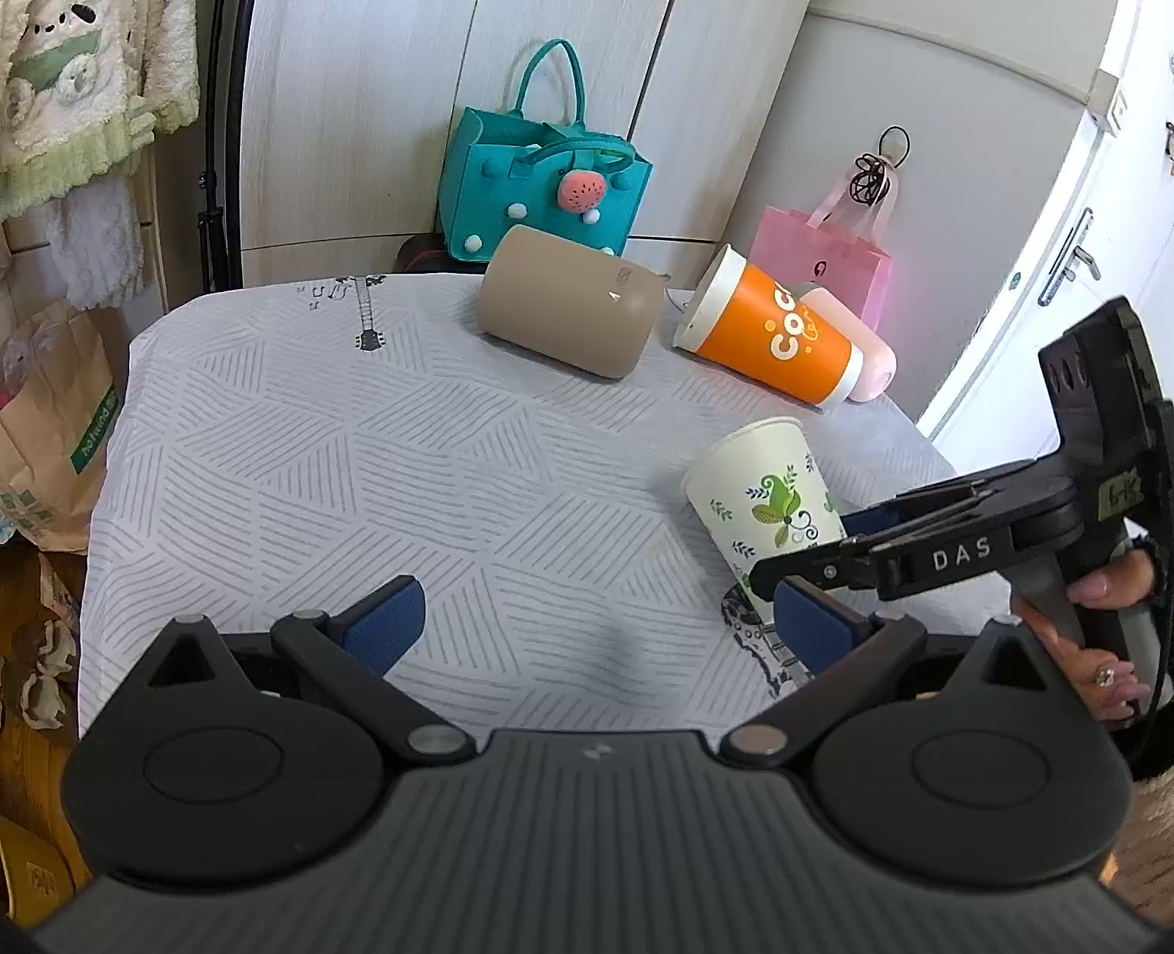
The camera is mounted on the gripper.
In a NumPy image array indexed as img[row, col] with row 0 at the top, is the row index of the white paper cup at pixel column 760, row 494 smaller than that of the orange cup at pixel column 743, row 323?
no
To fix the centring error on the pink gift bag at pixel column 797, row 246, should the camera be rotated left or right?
right
